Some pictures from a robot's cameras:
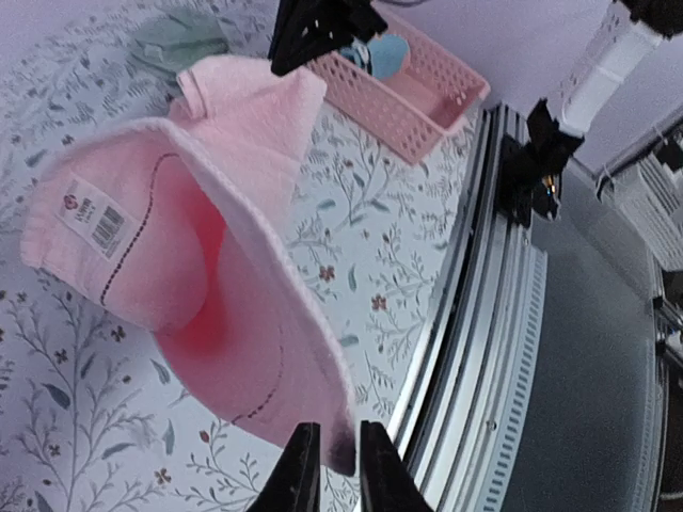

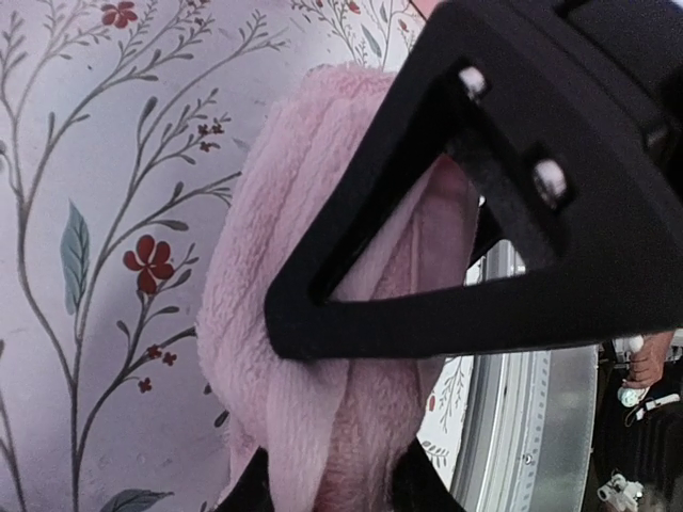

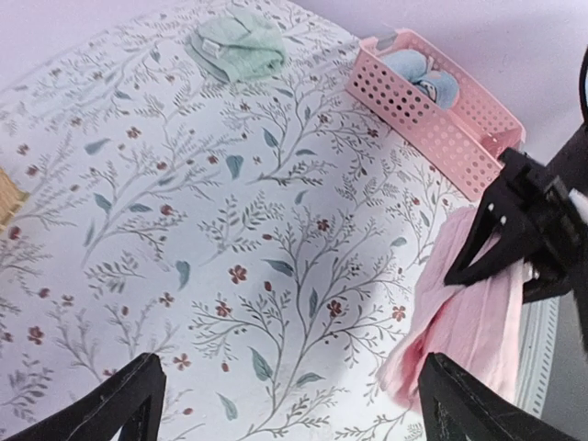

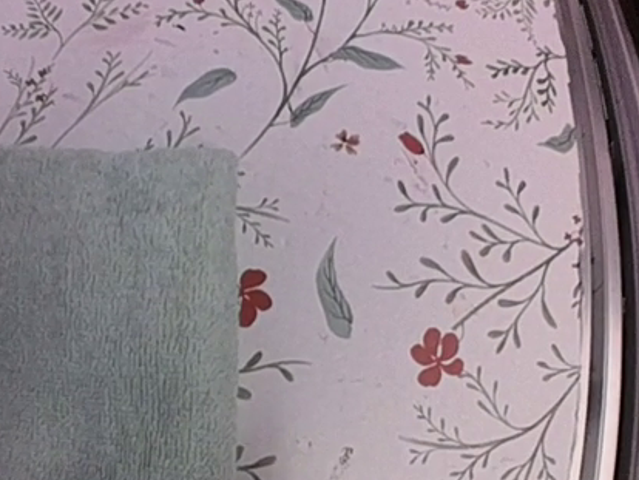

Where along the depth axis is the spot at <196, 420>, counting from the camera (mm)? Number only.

122

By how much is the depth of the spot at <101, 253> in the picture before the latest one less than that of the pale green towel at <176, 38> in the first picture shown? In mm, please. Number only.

152

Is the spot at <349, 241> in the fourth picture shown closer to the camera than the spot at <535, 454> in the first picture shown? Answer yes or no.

Yes.

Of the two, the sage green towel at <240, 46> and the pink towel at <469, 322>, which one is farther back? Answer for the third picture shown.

sage green towel

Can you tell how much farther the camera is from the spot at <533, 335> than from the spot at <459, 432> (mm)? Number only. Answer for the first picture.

85

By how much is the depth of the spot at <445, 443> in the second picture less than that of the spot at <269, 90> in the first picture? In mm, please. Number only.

177

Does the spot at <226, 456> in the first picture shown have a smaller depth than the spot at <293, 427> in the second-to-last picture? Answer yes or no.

No.

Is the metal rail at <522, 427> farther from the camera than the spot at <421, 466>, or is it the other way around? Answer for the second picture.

metal rail at <522, 427>

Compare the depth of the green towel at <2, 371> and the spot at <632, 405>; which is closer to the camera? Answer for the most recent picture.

green towel at <2, 371>

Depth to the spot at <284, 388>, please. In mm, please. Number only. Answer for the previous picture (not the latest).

239

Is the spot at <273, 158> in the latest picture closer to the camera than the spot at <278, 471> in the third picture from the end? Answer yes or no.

No.

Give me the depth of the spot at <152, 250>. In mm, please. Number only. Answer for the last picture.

135

